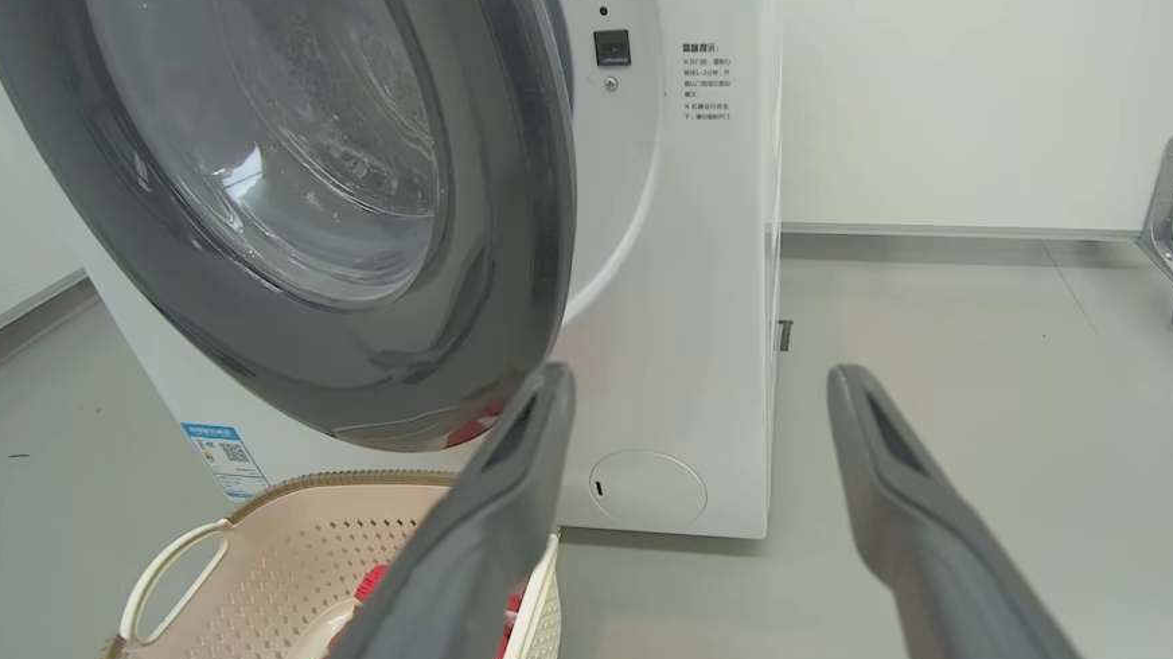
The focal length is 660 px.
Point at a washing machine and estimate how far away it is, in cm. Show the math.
Location: (349, 201)
Edge pixels: (63, 188), (776, 188)
Apparent size = 776 - 63 = 713 px
Physical size ≈ 47.8 cm
Distance = focal length · physical size / apparent size = 660 · 47.8 / 713 = 44.2 cm
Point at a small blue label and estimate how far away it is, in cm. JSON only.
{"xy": [218, 440], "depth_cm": 61.5}
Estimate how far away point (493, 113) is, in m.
0.26
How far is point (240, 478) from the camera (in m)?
0.64
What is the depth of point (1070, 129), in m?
0.89
